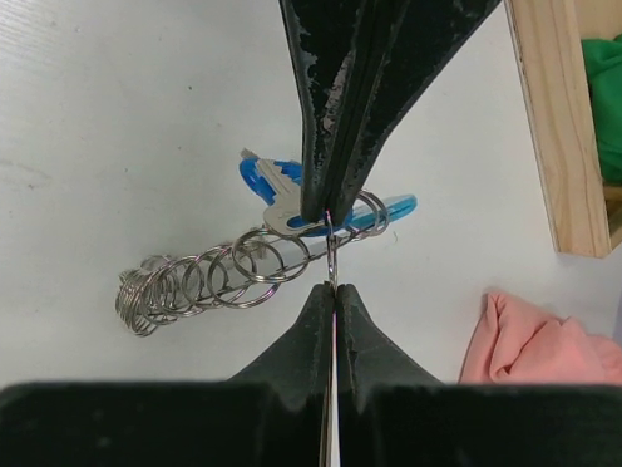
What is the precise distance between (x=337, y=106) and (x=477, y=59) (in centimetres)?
34.8

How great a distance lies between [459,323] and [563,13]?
0.885 feet

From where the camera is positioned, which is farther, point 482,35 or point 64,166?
point 482,35

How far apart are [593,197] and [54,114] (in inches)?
16.74

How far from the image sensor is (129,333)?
0.913ft

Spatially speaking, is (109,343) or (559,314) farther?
(559,314)

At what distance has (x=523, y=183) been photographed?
0.452m

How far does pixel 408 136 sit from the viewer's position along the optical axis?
0.370 metres

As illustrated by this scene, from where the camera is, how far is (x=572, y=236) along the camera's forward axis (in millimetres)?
467

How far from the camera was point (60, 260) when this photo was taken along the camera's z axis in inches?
10.12

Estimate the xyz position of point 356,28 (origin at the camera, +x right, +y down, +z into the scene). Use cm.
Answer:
(0.8, -3.6, 8.7)

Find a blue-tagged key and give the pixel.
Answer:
(275,206)

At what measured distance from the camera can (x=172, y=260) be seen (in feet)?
0.920

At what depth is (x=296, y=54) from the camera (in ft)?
0.306

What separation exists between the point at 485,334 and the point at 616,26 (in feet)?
1.192

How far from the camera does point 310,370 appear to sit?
83 millimetres

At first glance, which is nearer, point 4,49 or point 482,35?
point 4,49

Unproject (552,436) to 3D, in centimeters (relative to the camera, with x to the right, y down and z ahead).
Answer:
(1.6, 1.3, 3.1)
